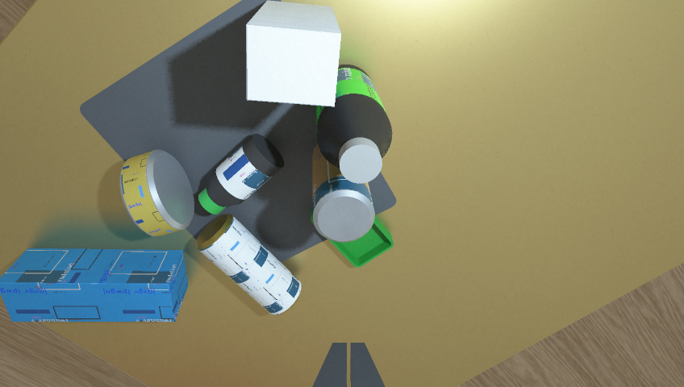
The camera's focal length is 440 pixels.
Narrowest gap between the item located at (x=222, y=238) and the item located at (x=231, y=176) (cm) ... 0.9
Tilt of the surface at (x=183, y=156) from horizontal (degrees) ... 0
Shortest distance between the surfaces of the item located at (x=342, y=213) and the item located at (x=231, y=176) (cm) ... 3.0
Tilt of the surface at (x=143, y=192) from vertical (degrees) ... 61
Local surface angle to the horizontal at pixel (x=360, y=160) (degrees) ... 0
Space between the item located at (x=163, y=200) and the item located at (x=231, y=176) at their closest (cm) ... 1.0
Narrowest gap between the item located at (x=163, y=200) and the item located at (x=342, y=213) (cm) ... 13.8
